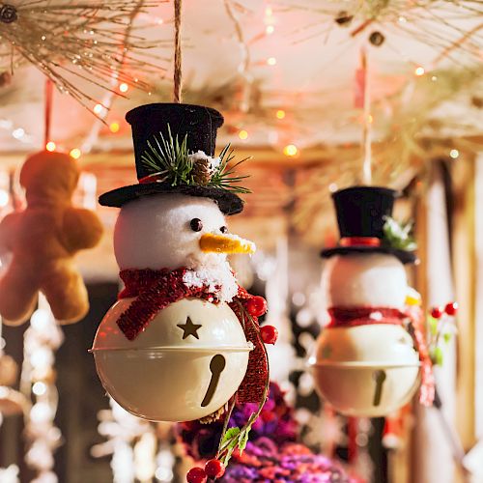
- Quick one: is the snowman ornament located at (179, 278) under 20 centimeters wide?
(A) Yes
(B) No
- A
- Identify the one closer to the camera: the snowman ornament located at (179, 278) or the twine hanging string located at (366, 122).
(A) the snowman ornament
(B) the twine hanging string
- A
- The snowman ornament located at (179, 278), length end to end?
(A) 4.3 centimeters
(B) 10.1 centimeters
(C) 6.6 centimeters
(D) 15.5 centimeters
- D
